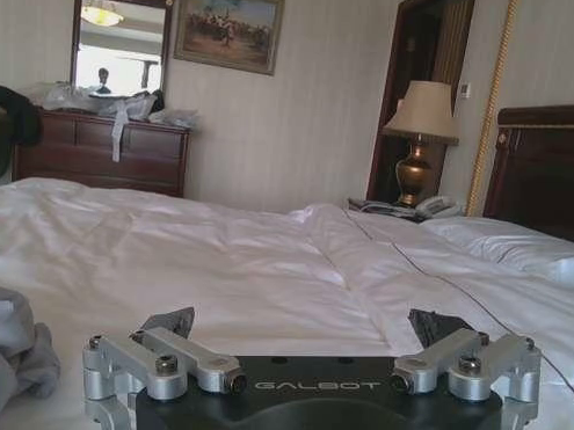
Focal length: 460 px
Find the depth of the spot at (59, 104). Roughly is fine. Reply in plain English.

The estimated depth of the spot at (59, 104) from the camera is 3.1 m.

What's the spatial distance between the spot at (353, 27) and the spot at (524, 242)? Roughly is fine. Reply in plain English.

Measured point to point, the spot at (353, 27) and the spot at (524, 242) are 2.8 m apart.

Tell me the distance between the camera and the spot at (488, 48). Roughly is fine. Reply in plain English.

The depth of the spot at (488, 48) is 2.5 m.

Work out which of the spot at (524, 242) and the spot at (528, 66) is closer to the camera. Reply in plain English.

When the spot at (524, 242) and the spot at (528, 66) are compared by distance to the camera, the closer is the spot at (524, 242).

Report the depth value at the spot at (142, 97). Roughly is fine. Reply in plain English.

The spot at (142, 97) lies at roughly 3.2 m from the camera.

How far would I have to move to get from the spot at (488, 48) to the spot at (59, 104) in a straight line? Roughly is fine. Reply in plain English.

The straight-line distance between the spot at (488, 48) and the spot at (59, 104) is 2.8 m.

